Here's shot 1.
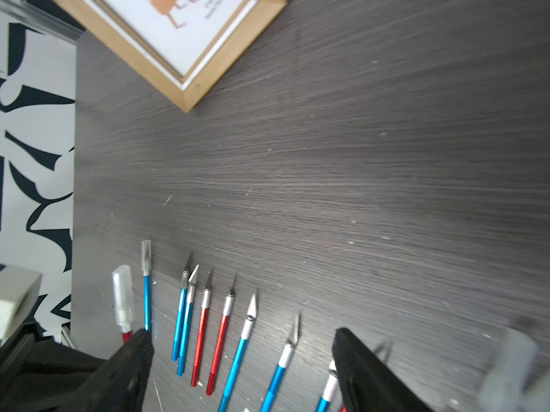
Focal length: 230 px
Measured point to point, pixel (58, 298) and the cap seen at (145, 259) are 19.0 in apart.
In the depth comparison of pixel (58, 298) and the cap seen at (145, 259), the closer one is the cap seen at (145, 259).
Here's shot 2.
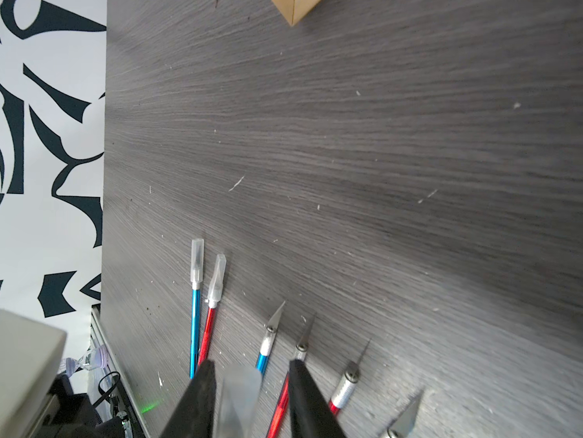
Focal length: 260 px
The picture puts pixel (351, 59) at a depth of 6.0 in.
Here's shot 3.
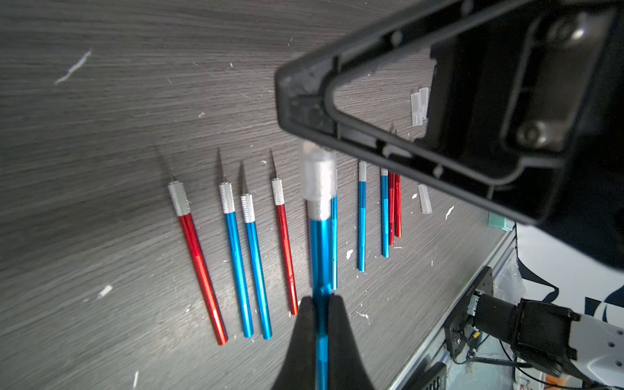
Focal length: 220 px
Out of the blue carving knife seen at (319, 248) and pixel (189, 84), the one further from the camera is pixel (189, 84).
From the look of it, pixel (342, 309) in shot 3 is 3.3 in from the camera.
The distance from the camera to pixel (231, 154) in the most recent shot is 6.3 in.
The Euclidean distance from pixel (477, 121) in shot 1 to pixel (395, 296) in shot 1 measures 4.1 in.
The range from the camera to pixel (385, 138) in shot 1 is 6.5 in.
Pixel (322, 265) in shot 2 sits 6.8 in from the camera.
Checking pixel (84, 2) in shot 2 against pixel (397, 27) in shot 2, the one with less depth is pixel (397, 27) in shot 2.
